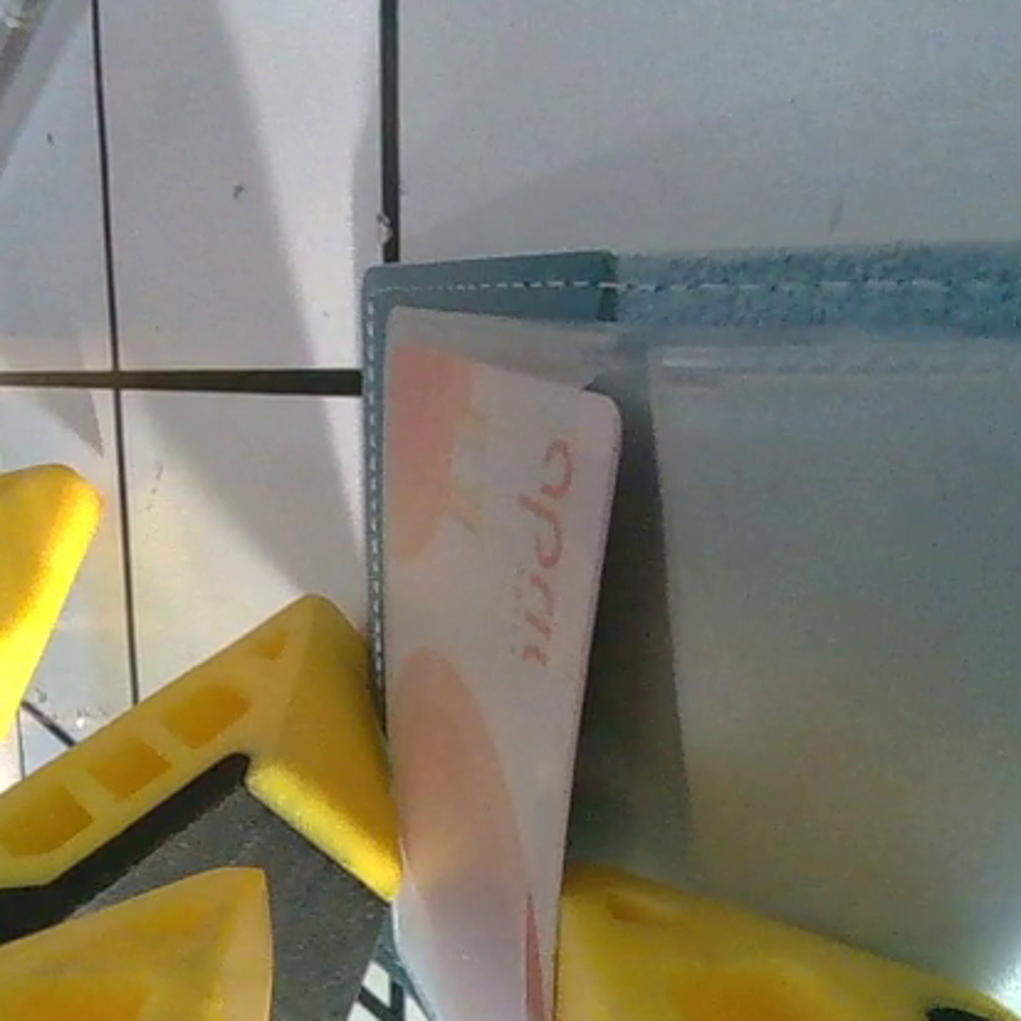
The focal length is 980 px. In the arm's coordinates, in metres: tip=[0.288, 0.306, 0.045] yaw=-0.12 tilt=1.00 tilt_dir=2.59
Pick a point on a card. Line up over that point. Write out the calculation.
Card: at (488, 668)
Where the gripper would land: (472, 888)
Error right in the picture ≈ 0.005 m
Error up in the picture ≈ 0.024 m
Picture right, in the arm's axes = (cos(yaw), sin(yaw)) = (cos(-0.12), sin(-0.12)) = (0.993, -0.120)
Picture up, in the arm's axes = (-sin(yaw), cos(yaw)) = (0.120, 0.993)
Move = error right · picture right + error up · picture up = 0.005 · (0.993, -0.120) + 0.024 · (0.120, 0.993) = (0.008, 0.023) m
Goal = tip + move = (0.288, 0.306) + (0.008, 0.023) = (0.296, 0.329) m
Distance to move = √(0.008² + 0.023²) = 0.024 m
Lined up to begin with (within 0.02 m)? 0.024 ≥ 0.02, so no
